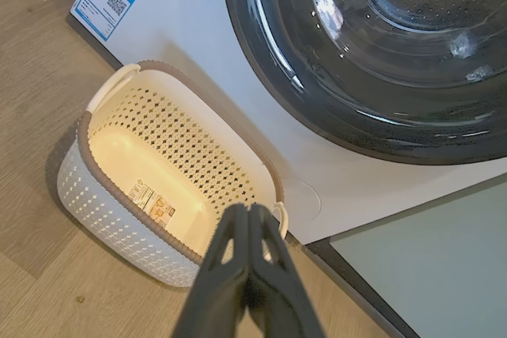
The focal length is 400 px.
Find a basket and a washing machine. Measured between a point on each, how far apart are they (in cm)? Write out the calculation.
Basket: pixel (162, 166), depth ≈ 66.8 cm
Washing machine: pixel (428, 29), depth ≈ 48.5 cm
Difference across the image ≈ 40.5 cm
Depth difference = 66.8 − 48.5 = 18.3 cm
Straight-line distance = √(difference across the image² + depth difference²) = √(40.5² + 18.3²) = 44.4 cm
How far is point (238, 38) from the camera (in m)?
0.530
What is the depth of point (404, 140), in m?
0.530
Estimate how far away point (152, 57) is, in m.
0.645
